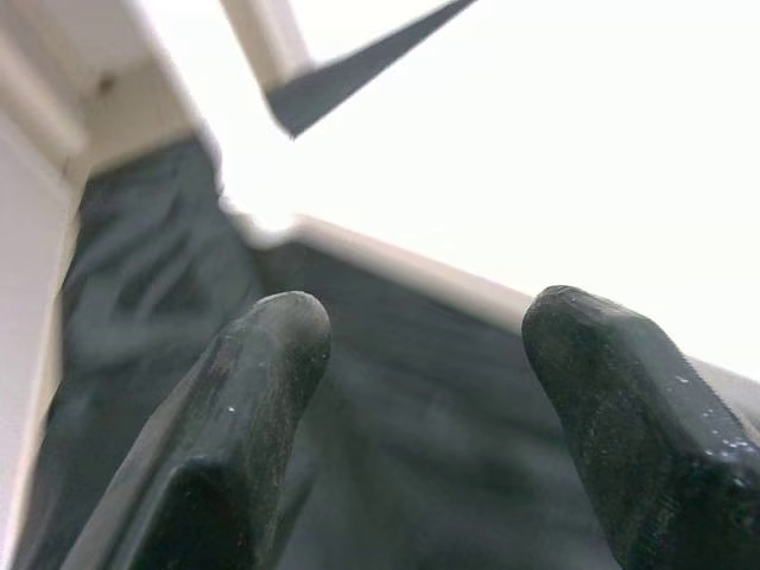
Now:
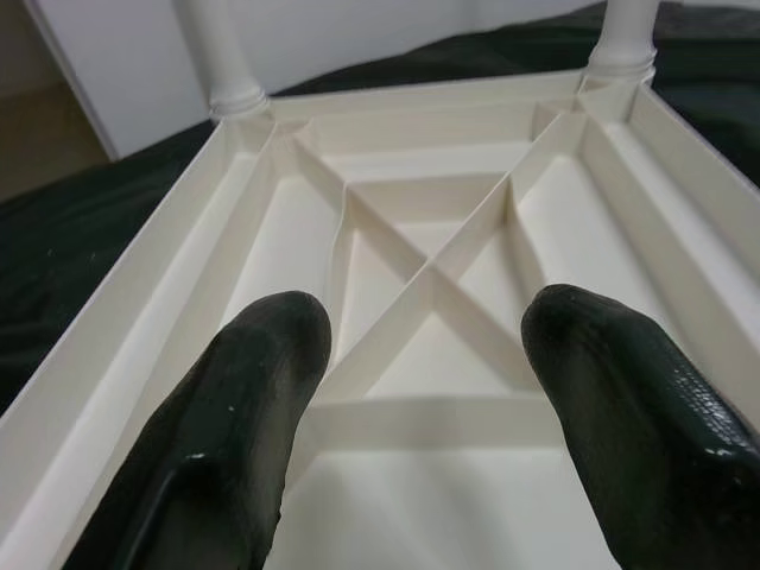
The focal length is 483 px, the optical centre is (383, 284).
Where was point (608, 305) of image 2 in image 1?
on the gripper
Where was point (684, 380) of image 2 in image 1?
on the gripper
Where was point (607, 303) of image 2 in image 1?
on the gripper
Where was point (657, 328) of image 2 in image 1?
on the gripper
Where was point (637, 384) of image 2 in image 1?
on the gripper
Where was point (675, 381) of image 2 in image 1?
on the gripper
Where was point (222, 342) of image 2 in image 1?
on the gripper
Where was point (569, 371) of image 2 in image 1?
on the gripper
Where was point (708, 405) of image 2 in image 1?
on the gripper
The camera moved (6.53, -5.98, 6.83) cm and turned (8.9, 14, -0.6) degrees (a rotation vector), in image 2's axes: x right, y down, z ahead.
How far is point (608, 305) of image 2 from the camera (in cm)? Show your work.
In image 1: it moves with the camera, so can't triangulate
Depth ~ 7.9 cm
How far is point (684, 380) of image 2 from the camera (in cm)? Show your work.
In image 1: it moves with the camera, so can't triangulate
Depth ~ 6.2 cm
